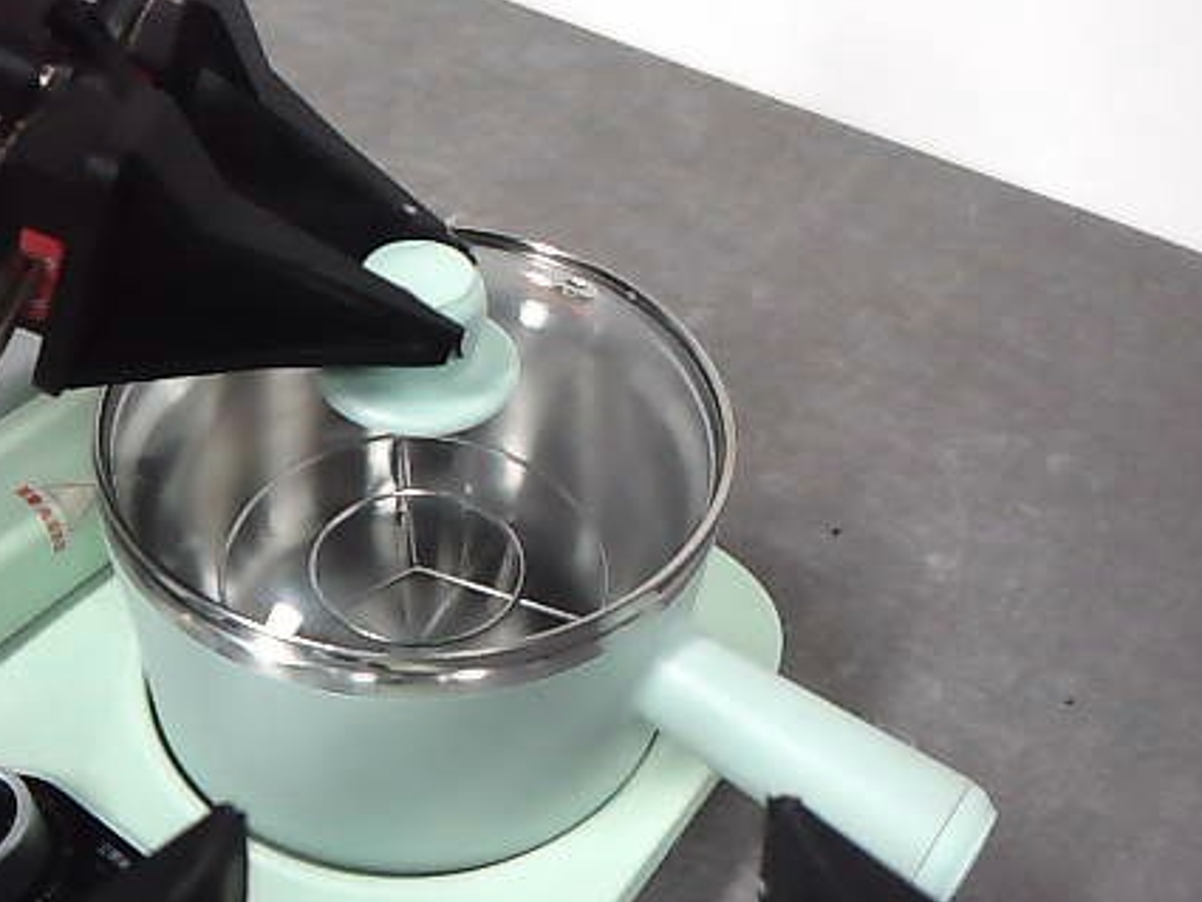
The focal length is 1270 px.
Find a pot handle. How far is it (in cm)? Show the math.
Pixel: (773, 739)
Edges: (649, 670), (977, 852)
Size in the image = sqrt((977 - 649)^2 + (852 - 670)^2) = 375 px
True size ≈ 8.1 cm
Depth = focal length * true size / size in the image = 1270 * 8.1 / 375 = 27.4 cm
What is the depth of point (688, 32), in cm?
74.1
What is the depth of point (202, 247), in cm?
24.2
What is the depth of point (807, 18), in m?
0.695
